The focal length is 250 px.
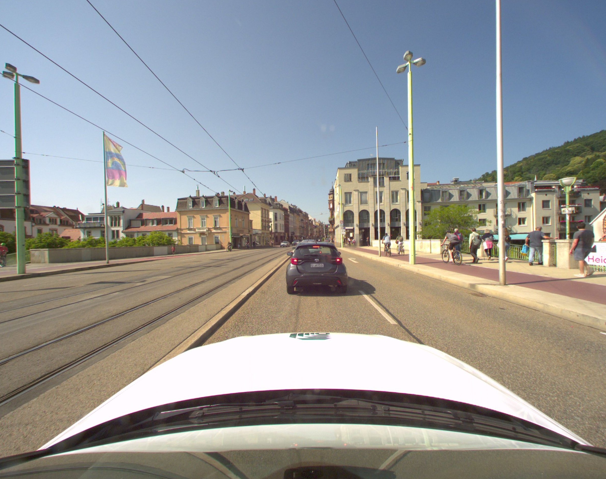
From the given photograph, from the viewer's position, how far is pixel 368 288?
7670 millimetres

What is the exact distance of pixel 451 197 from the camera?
4485 cm

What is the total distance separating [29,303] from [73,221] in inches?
3938

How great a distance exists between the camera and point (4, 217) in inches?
2424

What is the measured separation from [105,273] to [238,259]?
28.0ft

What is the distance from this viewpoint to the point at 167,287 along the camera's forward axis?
8078mm

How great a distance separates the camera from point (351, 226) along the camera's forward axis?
45.8 metres

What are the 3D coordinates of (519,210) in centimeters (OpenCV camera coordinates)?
(3777, -494, 4252)

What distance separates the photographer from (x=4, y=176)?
13.6 meters

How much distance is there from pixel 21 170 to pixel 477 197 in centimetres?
5581

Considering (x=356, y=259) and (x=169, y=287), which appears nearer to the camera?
(x=169, y=287)

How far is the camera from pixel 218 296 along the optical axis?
21.2 ft

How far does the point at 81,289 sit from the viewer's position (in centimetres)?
822

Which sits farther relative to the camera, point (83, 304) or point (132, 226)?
point (132, 226)

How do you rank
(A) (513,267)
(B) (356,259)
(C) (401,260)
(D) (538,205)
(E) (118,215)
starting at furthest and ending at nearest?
(E) (118,215)
(D) (538,205)
(B) (356,259)
(C) (401,260)
(A) (513,267)

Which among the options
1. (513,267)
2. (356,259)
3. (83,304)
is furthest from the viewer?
(356,259)

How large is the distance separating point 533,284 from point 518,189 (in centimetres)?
4881

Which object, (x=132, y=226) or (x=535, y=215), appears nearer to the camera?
(x=535, y=215)

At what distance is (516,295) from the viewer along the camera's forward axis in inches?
225

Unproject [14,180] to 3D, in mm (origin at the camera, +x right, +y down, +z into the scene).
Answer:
(-15681, -3150, 13576)

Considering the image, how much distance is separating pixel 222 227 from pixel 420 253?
3879 cm

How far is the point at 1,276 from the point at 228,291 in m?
14.4

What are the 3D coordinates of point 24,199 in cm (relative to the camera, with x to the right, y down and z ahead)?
(-1511, -215, 1354)
